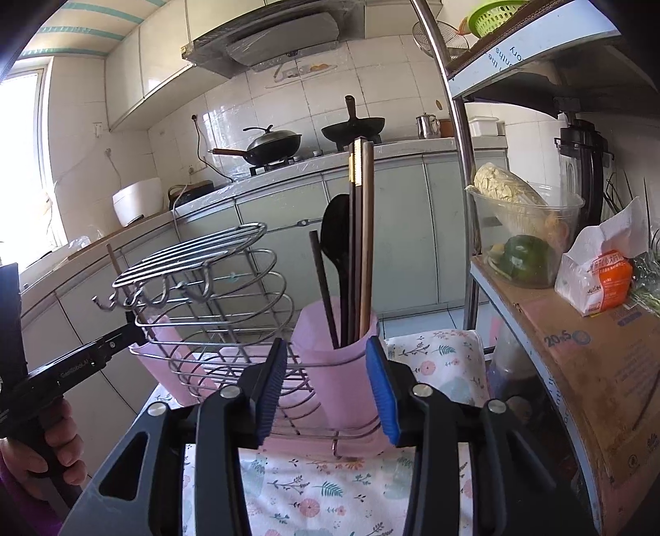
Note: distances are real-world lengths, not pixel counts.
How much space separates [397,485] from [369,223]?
23.5cm

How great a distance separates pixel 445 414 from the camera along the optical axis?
6.3 centimetres

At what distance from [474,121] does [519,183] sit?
0.606m

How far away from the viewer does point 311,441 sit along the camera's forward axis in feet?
0.803

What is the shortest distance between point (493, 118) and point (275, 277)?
3.774 feet

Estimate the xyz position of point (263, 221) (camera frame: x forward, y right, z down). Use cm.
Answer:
(101.6, -27.0, -24.4)

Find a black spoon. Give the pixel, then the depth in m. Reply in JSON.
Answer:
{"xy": [336, 243], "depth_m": 0.180}

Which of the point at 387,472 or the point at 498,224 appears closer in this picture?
the point at 387,472

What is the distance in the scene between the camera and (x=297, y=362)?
17.1 cm

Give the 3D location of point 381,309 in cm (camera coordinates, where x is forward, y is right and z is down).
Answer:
(114.0, 24.3, 13.1)

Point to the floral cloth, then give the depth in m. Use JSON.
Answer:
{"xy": [322, 495], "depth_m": 0.184}

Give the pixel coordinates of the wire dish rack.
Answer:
[206, 297]

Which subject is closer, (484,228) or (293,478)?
(293,478)

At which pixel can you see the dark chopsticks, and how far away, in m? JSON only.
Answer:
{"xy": [358, 239], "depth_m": 0.167}

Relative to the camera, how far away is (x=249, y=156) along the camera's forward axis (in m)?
1.077

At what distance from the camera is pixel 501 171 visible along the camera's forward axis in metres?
0.366

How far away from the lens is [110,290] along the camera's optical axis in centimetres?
68.0

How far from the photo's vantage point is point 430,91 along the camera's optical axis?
108.2 centimetres

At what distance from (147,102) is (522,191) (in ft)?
5.880

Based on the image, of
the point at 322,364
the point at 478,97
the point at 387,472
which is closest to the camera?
the point at 322,364

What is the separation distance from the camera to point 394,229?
0.960 m
